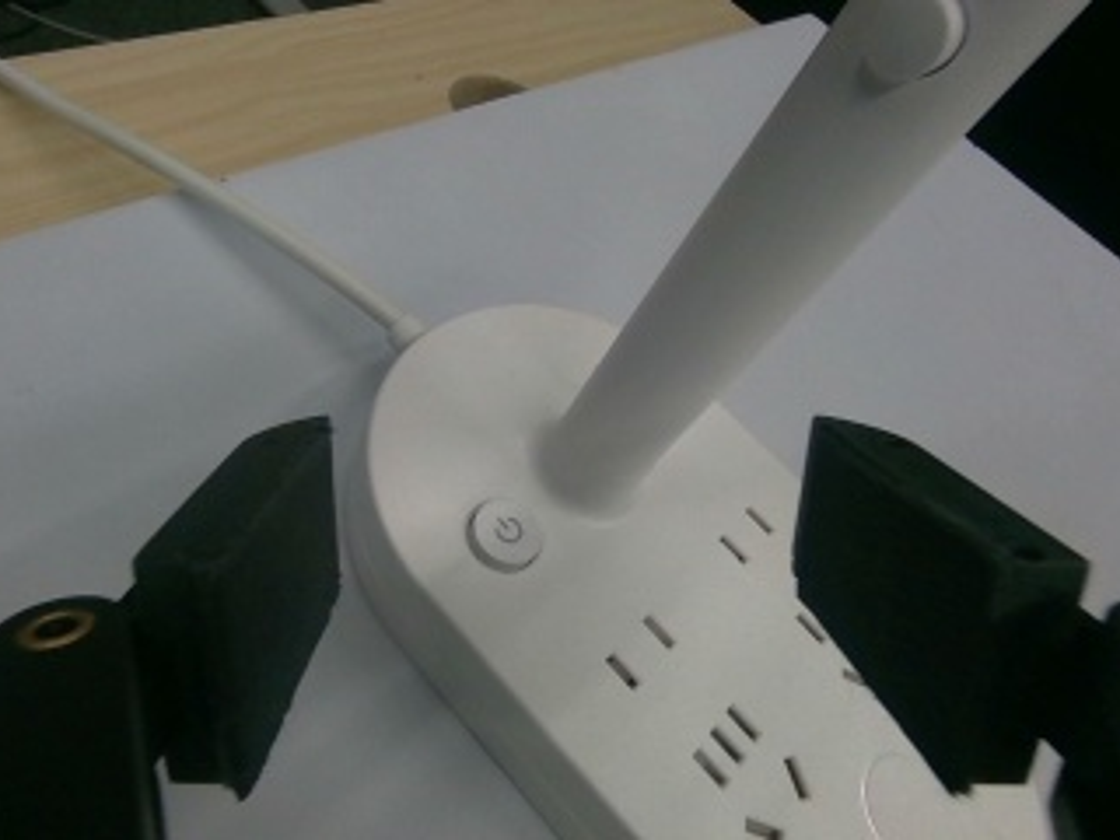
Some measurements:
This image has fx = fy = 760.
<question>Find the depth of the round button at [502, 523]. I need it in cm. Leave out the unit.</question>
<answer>15.9</answer>
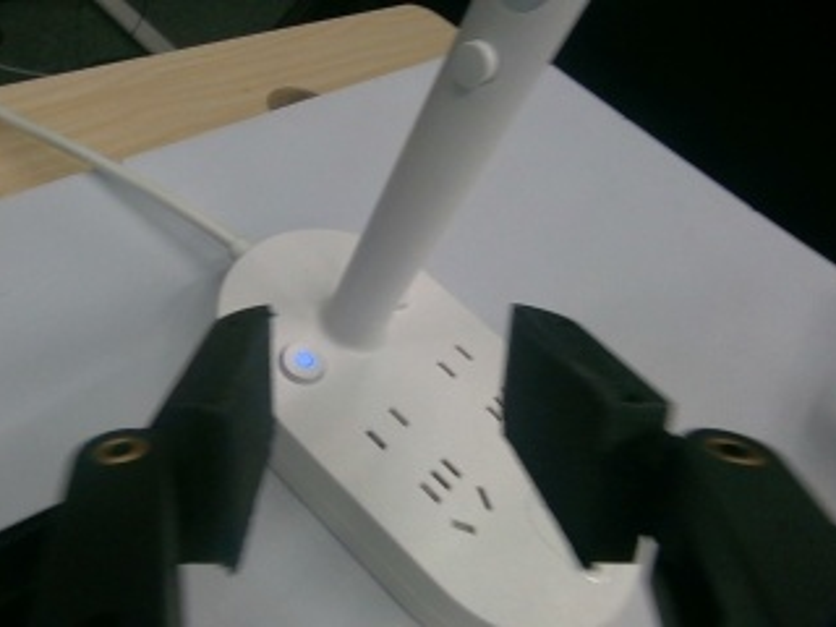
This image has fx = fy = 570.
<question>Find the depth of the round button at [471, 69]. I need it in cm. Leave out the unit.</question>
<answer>12.4</answer>
